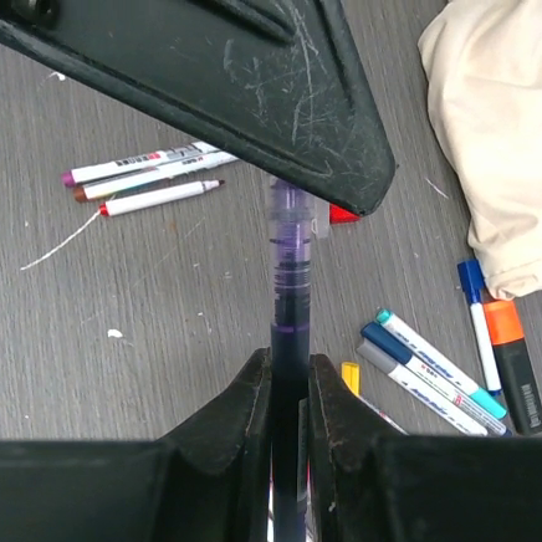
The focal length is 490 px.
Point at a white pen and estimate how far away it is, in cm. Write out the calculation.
Location: (164, 195)
Edges: (99, 211), (223, 183)
Span in the image = √((223 − 99)² + (211 − 183)²) = 127 px
Physical span ≈ 8.6 cm
Depth = focal length × physical span / span in the image = 490 × 8.6 / 127 = 33.2 cm
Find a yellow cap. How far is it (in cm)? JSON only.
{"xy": [352, 369], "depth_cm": 33.1}
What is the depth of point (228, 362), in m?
0.34
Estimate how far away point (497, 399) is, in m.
0.38
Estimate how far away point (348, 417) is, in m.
0.09
